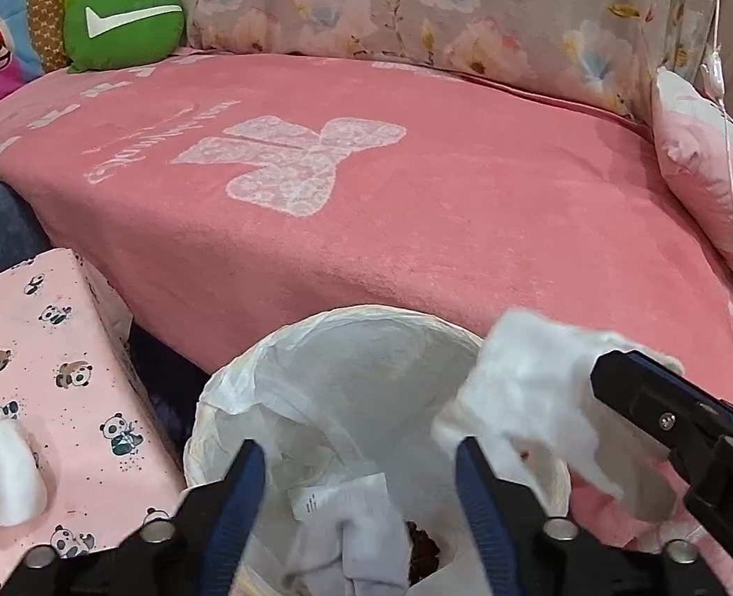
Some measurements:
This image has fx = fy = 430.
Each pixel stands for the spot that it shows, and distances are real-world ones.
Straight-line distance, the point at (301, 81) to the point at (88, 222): four hundred sixty-two millimetres.
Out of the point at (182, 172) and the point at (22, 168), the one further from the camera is the point at (22, 168).
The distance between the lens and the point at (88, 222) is four hundred sixty-five millimetres.
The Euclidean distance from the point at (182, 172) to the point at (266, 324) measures one hundred ninety-seven millimetres.
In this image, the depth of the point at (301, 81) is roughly seven hundred twenty-four millimetres.
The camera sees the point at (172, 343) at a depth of five hundred twenty-five millimetres.
